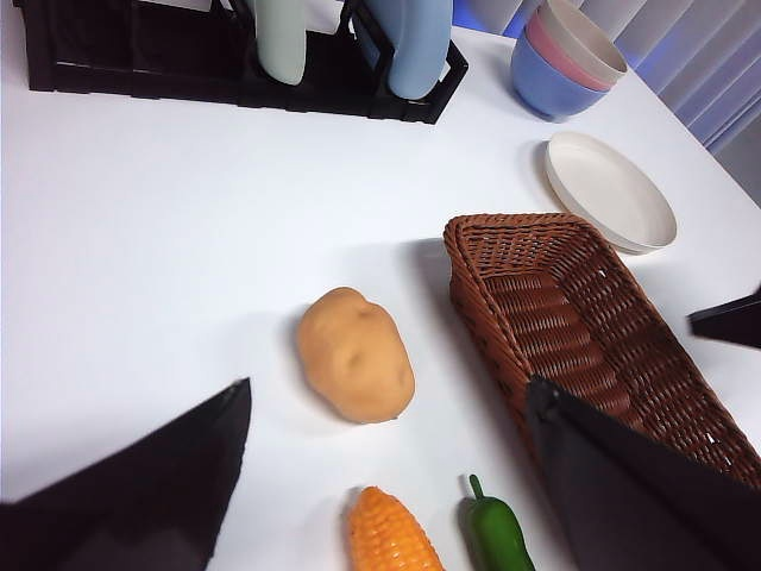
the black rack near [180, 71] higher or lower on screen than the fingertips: higher
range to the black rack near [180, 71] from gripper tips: 44.2 cm
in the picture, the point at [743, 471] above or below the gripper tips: below
